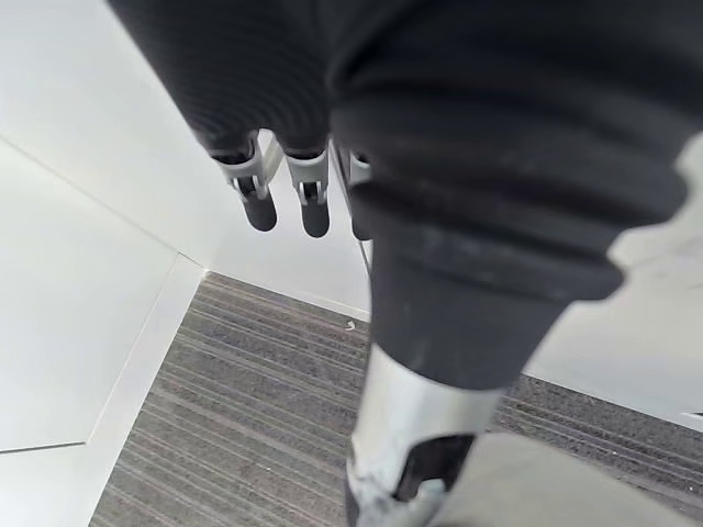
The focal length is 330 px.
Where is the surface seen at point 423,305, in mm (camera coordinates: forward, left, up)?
(62, -12, -6)

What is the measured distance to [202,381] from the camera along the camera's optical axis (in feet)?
2.14

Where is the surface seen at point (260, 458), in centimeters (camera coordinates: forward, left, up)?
(59.9, 17.9, -33.2)

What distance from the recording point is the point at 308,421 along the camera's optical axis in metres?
0.60

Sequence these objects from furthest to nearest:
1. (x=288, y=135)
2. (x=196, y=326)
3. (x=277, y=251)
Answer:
(x=196, y=326) → (x=277, y=251) → (x=288, y=135)

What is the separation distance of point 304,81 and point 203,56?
0.02 m

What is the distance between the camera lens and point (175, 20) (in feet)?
0.19

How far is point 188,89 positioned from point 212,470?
70.2 cm

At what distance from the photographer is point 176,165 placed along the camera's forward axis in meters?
0.29

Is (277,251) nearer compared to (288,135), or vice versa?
(288,135)

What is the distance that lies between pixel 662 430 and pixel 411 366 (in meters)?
0.74

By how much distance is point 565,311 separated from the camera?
0.06 meters

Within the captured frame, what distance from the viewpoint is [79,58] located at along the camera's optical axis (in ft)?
0.66

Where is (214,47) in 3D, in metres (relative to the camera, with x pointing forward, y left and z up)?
(0.064, 0.028, 0.044)

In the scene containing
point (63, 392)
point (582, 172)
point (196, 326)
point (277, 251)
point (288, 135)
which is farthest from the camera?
point (196, 326)

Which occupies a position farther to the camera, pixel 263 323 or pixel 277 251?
pixel 263 323

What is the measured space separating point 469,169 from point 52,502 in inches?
32.48

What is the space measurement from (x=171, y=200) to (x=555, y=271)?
417 mm

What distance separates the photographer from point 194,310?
0.70 m

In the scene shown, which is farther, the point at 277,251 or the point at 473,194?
the point at 277,251

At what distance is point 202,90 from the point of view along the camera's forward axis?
0.253 ft

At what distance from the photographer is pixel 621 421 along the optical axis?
568 millimetres

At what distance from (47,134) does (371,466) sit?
0.42m
